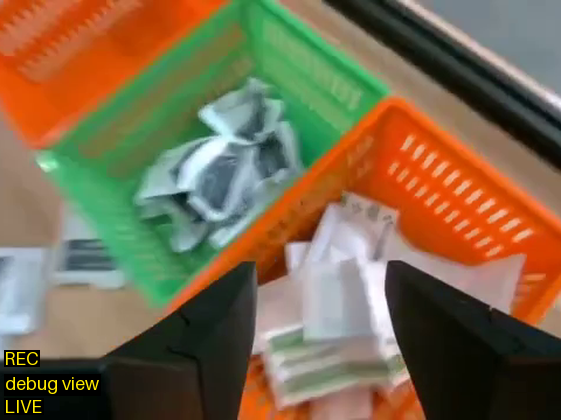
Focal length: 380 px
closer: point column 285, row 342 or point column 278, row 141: point column 285, row 342
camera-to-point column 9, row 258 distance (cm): 24.1
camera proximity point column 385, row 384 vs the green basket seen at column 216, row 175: point column 385, row 384
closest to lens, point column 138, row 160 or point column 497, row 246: point column 497, row 246
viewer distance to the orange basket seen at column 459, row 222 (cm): 20.3
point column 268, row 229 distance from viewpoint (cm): 17.8
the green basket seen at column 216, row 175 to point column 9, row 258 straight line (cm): 14.3
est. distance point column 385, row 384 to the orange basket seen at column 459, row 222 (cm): 9.4
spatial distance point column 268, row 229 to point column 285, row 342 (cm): 5.2
